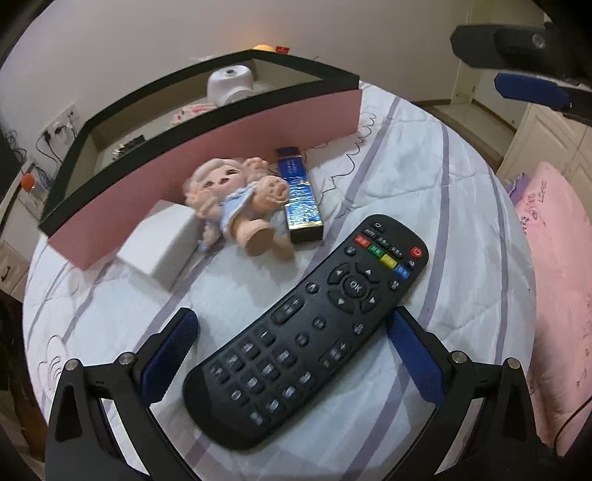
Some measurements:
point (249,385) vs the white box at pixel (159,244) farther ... The white box at pixel (159,244).
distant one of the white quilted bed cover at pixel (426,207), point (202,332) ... The white quilted bed cover at pixel (426,207).
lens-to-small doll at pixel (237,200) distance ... 4 inches.
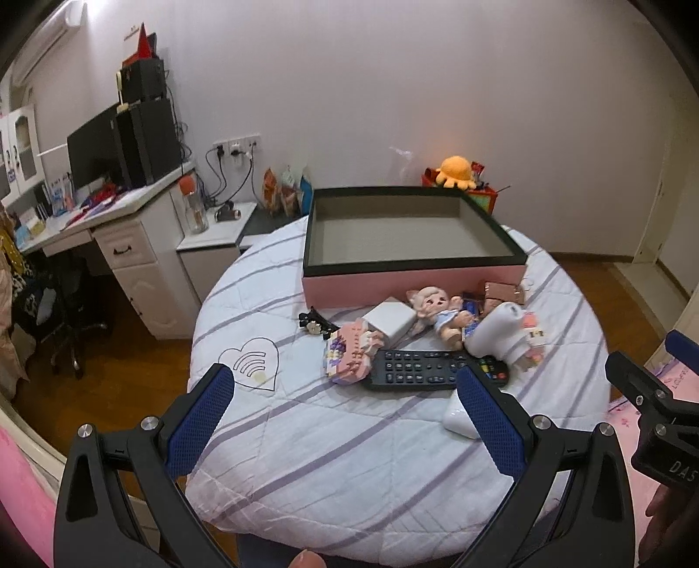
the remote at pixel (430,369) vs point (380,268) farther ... Point (380,268).
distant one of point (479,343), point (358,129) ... Point (358,129).
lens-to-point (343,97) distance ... 38 inches.
